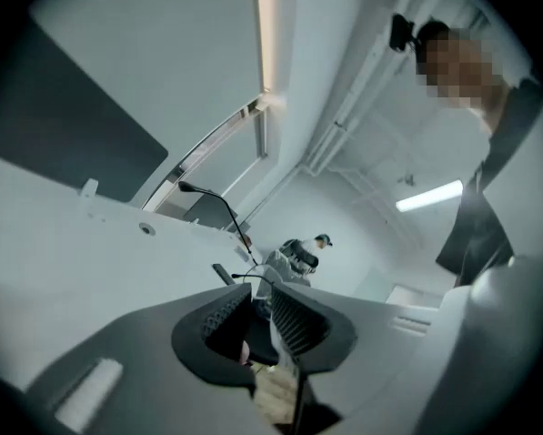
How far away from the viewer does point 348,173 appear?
286.5 centimetres

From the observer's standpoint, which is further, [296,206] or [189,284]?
[296,206]

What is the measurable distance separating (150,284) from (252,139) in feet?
4.06

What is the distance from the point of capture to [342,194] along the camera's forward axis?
3.01m

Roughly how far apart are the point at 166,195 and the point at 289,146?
1.35 metres

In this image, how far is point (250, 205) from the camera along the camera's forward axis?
2000 mm

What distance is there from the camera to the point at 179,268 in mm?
365

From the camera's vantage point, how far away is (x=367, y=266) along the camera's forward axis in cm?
279.1

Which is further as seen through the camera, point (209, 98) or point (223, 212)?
point (223, 212)

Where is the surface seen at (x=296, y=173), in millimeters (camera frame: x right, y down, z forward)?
(556, -955, 2864)

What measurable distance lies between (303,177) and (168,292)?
3102 mm

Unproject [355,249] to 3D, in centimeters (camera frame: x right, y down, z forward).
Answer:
(191.4, 73.1, 283.3)

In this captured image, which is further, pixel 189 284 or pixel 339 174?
pixel 339 174

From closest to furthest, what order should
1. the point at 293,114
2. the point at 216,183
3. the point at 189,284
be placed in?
the point at 189,284
the point at 293,114
the point at 216,183

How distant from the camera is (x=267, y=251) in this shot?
2710 mm

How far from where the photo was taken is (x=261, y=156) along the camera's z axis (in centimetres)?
152.8

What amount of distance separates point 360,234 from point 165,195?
3.56m

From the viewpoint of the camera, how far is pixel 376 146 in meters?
1.95

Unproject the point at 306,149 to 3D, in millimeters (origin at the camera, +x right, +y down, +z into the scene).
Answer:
(704, -1324, 2485)

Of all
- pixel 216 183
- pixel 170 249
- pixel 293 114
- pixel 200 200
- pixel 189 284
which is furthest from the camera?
pixel 216 183

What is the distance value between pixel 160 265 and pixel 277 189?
2549 mm

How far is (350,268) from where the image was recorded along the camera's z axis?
108.72 inches

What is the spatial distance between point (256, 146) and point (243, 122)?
0.43 meters
